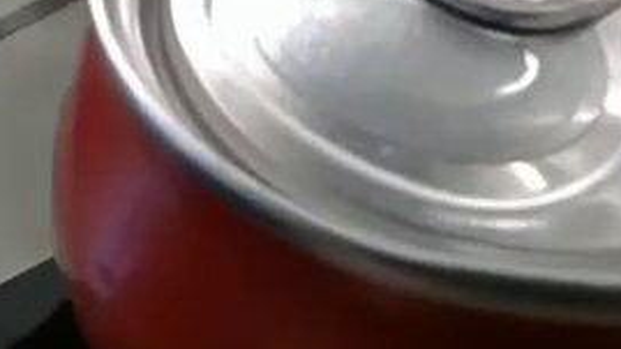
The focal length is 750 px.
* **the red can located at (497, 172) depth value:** 71 mm.
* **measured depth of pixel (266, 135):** 72 mm.
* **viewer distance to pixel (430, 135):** 72 mm.
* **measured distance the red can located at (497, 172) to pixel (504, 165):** 1 mm.
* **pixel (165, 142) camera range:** 69 mm.
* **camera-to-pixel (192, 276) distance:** 70 mm.
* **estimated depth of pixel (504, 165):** 71 mm.
